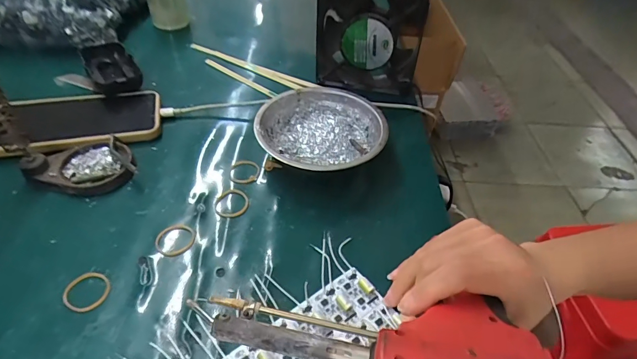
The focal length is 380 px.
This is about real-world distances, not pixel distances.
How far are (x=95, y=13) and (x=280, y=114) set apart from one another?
0.333 meters

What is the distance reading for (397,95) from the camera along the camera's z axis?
0.480 meters

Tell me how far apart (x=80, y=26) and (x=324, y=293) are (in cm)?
50.2

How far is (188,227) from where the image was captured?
13.00 inches

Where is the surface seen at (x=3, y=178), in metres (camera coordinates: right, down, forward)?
(-0.302, -0.001, 0.367)

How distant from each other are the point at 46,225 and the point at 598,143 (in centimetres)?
181.9

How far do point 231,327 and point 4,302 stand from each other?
0.198 metres

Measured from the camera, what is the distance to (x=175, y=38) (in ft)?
2.032

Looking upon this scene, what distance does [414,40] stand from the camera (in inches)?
21.93

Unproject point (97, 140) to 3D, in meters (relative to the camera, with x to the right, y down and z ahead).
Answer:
(-0.227, -0.040, 0.394)

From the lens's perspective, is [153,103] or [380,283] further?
[153,103]

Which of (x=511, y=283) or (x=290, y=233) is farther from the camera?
(x=290, y=233)

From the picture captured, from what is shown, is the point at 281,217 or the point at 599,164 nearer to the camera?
the point at 281,217

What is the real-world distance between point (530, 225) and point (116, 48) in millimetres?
1359

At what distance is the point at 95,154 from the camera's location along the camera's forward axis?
383 mm

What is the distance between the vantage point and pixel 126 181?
367 millimetres

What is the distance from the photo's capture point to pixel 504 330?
212 millimetres

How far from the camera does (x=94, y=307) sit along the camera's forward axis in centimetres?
27.9

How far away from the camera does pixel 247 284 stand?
0.962 feet

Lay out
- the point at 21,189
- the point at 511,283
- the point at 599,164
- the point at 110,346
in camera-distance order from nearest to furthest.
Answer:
the point at 511,283 < the point at 110,346 < the point at 21,189 < the point at 599,164

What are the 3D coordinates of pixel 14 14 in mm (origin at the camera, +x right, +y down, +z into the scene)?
(-406, -221, 512)

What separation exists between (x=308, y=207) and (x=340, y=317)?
0.105m

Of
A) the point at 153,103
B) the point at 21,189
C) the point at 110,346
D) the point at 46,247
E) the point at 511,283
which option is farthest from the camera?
the point at 153,103
